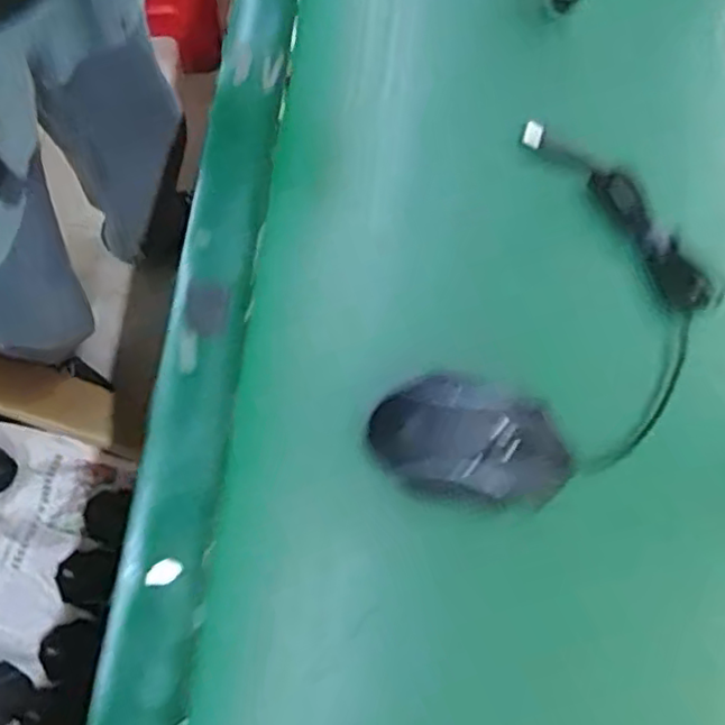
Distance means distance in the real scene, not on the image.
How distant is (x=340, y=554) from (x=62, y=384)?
42.5 cm

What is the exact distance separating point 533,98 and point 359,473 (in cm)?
32.9

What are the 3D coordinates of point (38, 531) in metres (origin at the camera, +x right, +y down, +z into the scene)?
(-0.422, 0.216, 0.919)

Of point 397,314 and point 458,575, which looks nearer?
point 458,575

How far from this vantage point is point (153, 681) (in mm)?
416

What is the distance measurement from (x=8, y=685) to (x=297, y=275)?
2.083 ft

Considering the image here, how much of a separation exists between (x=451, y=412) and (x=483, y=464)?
34 mm

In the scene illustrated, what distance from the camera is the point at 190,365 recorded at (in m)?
0.446

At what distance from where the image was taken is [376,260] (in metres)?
0.636

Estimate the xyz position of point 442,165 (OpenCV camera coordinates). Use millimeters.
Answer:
(68, -173, 616)

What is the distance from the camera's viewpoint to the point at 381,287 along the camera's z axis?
0.631m

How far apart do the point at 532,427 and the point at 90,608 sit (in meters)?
0.661

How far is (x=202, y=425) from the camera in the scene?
441 mm

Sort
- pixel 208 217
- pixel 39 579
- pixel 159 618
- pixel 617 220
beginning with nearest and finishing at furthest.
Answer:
pixel 159 618 → pixel 208 217 → pixel 617 220 → pixel 39 579

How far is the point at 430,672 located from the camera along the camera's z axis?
56.9 cm

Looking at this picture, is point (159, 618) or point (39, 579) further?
point (39, 579)

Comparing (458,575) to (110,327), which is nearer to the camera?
(458,575)

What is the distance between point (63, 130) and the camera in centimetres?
69.7

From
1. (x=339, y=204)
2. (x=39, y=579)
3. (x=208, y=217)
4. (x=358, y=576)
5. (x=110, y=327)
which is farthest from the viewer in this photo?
(x=110, y=327)

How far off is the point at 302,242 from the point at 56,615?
1.901 feet

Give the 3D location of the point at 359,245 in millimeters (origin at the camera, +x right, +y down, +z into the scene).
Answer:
(-4, -108, 642)

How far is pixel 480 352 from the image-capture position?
1.930 feet

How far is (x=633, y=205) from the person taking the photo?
51.9 centimetres
